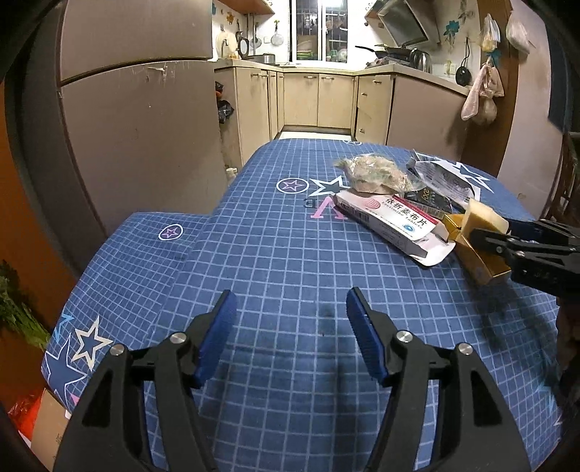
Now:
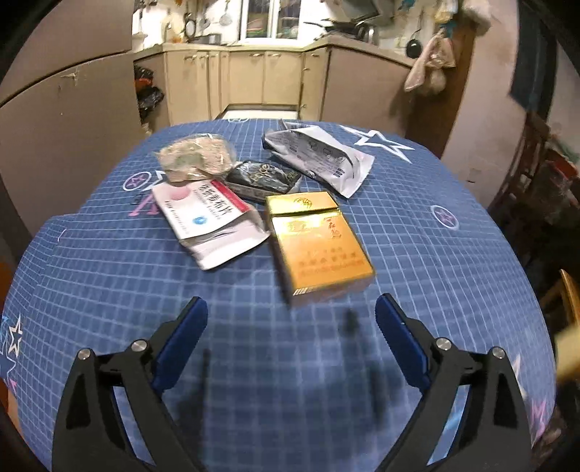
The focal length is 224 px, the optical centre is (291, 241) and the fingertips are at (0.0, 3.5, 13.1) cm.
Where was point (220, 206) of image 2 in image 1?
[416, 218]
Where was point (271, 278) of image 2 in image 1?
[461, 273]
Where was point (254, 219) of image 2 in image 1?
[437, 230]
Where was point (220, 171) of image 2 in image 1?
[404, 190]
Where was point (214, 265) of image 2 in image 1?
[433, 263]
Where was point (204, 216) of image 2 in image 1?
[409, 224]
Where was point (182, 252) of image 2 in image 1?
[395, 253]
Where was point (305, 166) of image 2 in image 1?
[441, 192]
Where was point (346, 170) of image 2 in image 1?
[471, 199]
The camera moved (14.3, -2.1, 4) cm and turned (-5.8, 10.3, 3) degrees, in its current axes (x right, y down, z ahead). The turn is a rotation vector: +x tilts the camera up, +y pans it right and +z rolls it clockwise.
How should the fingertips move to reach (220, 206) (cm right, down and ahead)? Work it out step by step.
Match in image 1: (416, 218)
Lens distortion: too large to triangulate
Depth ~ 17.3 cm
Right of the camera ~ -5.7 cm
Down from the camera ~ -2.8 cm
From the fingertips = (right, down, depth) - fingertips = (-5.7, -2.8, 17.3) - (0.0, 3.5, 13.1) = (-5.7, -6.3, 4.2) cm
Between the fingers? no
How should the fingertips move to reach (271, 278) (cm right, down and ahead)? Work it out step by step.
Match in image 1: (461, 273)
Lens distortion: too large to triangulate
Depth ~ 15.2 cm
Right of the camera = (x - centre x) * depth / focal length = (271 - 291) * 15.2 / 224 = -1.4 cm
Down from the camera = (y - centre y) * depth / focal length = (278 - 241) * 15.2 / 224 = 2.5 cm
From the fingertips = (right, down, depth) - fingertips = (-1.4, 2.5, 15.2) - (0.0, 3.5, 13.1) = (-1.4, -1.0, 2.1) cm
Between the fingers? no
